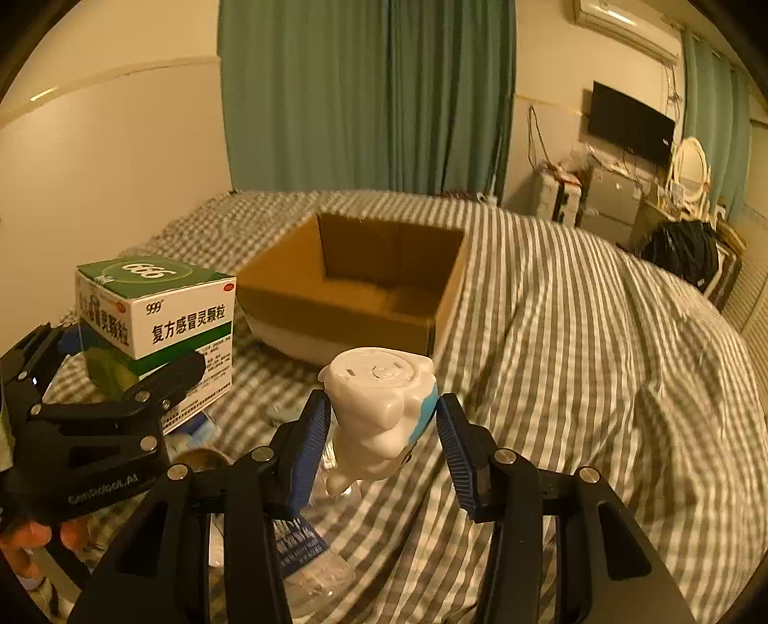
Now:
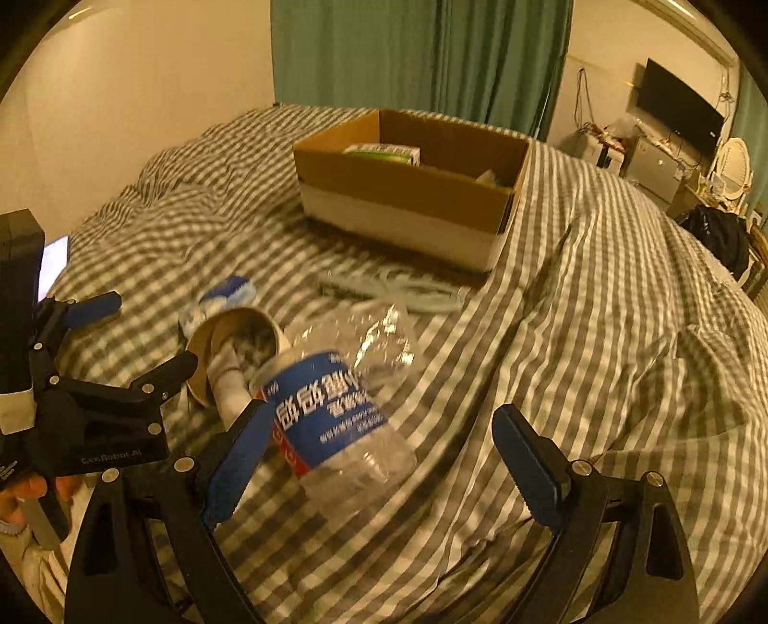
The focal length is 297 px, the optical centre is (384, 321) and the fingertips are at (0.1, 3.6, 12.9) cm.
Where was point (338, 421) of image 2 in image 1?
[283, 556]
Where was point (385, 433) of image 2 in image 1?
[326, 559]
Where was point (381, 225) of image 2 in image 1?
[319, 353]
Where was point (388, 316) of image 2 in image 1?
[327, 453]
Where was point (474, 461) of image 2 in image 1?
[406, 571]
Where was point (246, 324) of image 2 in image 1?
[210, 460]
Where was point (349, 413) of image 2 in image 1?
[291, 549]
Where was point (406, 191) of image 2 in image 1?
[334, 330]
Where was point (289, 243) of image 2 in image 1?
[243, 368]
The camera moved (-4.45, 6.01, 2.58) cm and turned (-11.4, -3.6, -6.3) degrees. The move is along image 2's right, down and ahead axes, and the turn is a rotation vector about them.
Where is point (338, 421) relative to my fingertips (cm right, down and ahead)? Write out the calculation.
Match in image 1: (283, 556)
Lens distortion: too large to triangulate
Depth by eye ≈ 13.3 cm
Right of the camera ≈ -2.2 cm
Down from the camera ≈ 4.7 cm
From the fingertips = (right, down, depth) - fingertips = (-2.2, 4.7, 13.3) - (0.1, 3.6, 12.9) = (-2.3, 1.1, 0.4) cm
Would closing now pinch that exact spot? maybe
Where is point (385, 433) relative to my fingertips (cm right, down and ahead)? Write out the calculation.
Match in image 1: (326, 559)
Lens distortion: too large to triangulate
Depth by eye ≈ 14.1 cm
Right of the camera ≈ 0.1 cm
Down from the camera ≈ 5.6 cm
From the fingertips = (right, down, depth) - fingertips = (0.1, 5.6, 14.1) - (0.1, 3.6, 12.9) = (0.0, 2.0, 1.2) cm
Would closing now pinch that exact spot? no
